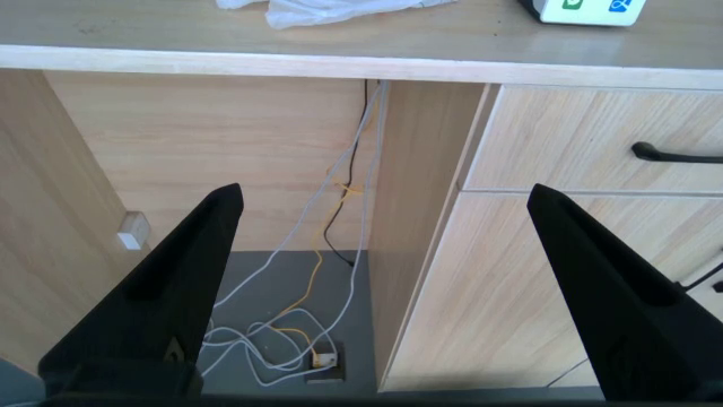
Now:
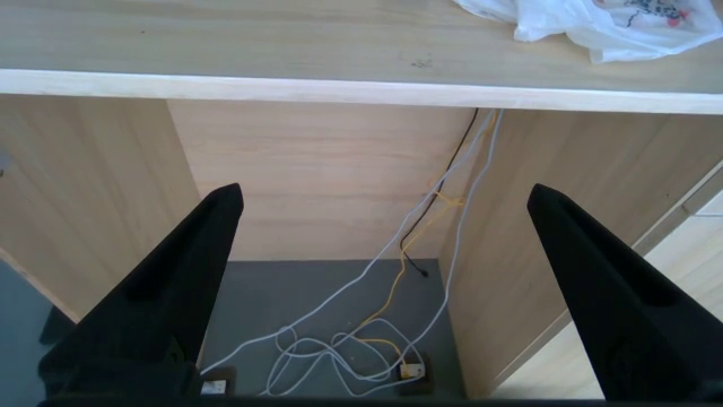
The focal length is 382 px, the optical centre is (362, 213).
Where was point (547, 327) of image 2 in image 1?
[405, 313]
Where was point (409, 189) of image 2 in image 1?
[320, 178]
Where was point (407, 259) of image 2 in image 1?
[331, 250]
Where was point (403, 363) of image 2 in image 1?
[314, 352]
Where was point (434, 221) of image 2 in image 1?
[353, 211]
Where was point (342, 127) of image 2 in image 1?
[236, 114]
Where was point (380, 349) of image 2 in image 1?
[294, 339]
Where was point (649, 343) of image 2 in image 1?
on the gripper
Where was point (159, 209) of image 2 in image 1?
[44, 194]
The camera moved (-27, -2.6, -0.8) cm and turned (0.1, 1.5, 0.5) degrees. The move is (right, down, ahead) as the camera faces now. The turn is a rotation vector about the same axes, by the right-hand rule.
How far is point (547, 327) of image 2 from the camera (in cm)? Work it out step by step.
Same point in image 1: (405, 313)
Lens distortion: small
Without the rotation = (405, 313) rotated by (-0.1, -1.5, -0.5) degrees = (396, 313)
Disparity in x = 396 - 547 = -151 px
Pixels from centre = 396 - 362 = 34 px
Depth = (focal length * move right - pixels from centre * move ahead) / disparity = (382 * (-27) - 34 * (-0.8)) / (-151) = (-10314 - (-27.2)) / (-151) = -10286.8 / (-151) = 68.1 cm
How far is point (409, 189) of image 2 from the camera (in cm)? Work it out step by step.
Same point in image 1: (320, 178)
Lens distortion: small
Without the rotation = (320, 178) rotated by (-0.1, -1.5, -0.5) degrees = (310, 179)
Disparity in x = 310 - 409 = -99 px
Pixels from centre = 310 - 362 = -52 px
Depth = (focal length * move right - pixels from centre * move ahead) / disparity = (382 * (-27) - (-52) * (-0.8)) / (-99) = (-10314 - 41.6) / (-99) = -10355.6 / (-99) = 104.6 cm
